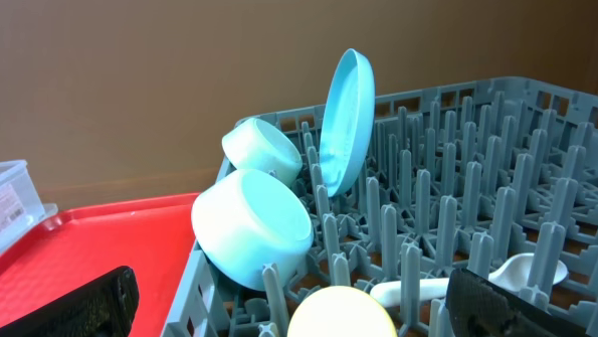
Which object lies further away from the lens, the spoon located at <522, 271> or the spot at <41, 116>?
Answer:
The spot at <41, 116>.
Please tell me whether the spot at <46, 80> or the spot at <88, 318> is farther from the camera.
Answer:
The spot at <46, 80>.
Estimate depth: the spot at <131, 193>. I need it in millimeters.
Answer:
601 millimeters.
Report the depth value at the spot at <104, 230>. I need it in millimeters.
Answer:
493 millimeters.
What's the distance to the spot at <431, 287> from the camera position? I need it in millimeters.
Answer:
269 millimeters.
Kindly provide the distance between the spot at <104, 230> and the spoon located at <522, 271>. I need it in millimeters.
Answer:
533 millimeters.
